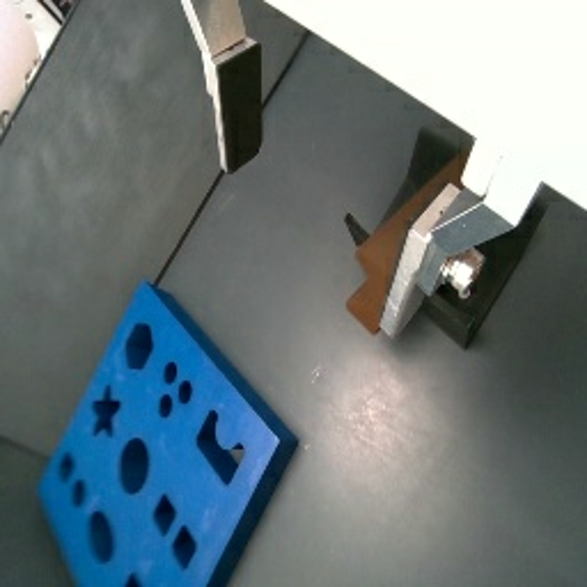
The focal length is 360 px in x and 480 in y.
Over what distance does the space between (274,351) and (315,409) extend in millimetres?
67

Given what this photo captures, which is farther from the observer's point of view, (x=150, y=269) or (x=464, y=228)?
(x=150, y=269)

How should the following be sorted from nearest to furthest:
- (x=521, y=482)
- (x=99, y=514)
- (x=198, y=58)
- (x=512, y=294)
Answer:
(x=521, y=482) < (x=512, y=294) < (x=99, y=514) < (x=198, y=58)

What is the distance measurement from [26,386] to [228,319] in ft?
0.918

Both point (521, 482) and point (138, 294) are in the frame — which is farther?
point (138, 294)

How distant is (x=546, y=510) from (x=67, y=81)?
0.565 metres

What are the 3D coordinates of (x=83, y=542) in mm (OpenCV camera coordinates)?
(-219, 200, 384)

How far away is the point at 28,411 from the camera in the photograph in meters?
0.470

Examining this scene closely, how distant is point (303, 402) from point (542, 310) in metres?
0.224

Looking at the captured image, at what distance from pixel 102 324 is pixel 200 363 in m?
0.186

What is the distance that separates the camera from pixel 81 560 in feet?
1.246

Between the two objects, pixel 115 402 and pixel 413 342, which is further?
pixel 115 402

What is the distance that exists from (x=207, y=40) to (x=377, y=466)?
0.965ft

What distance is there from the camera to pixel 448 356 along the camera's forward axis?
1.067 feet

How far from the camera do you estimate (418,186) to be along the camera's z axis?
14.22 inches

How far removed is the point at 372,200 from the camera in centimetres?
38.6

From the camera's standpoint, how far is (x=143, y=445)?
16.25 inches

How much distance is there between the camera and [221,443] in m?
0.342

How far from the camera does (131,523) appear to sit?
36.4 centimetres

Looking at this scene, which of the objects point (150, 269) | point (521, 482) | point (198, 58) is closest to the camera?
point (521, 482)

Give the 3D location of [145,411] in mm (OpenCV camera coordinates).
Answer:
(-153, 94, 386)

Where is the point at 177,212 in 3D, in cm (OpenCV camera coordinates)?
(-14.2, -8.2, 46.6)

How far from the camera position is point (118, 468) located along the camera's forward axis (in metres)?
0.386
